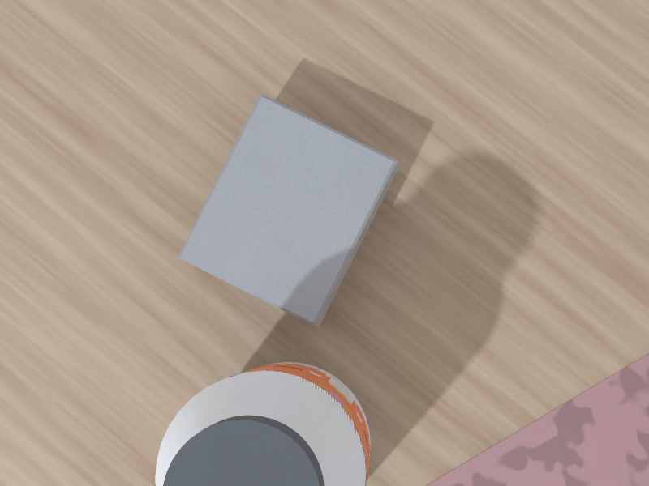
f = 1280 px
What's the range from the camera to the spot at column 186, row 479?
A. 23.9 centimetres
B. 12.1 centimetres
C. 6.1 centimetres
A
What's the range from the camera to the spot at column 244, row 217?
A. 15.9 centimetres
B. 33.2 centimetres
B
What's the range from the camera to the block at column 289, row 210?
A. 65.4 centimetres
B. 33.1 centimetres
B
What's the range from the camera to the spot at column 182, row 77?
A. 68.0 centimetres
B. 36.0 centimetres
B
